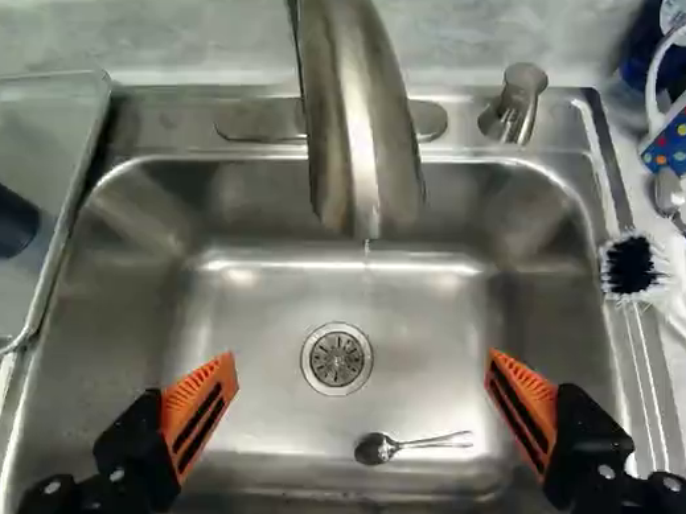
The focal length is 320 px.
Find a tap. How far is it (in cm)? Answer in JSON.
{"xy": [353, 102], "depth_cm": 12.3}
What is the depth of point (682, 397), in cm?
26.6
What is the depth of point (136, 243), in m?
0.408
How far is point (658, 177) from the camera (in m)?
0.316
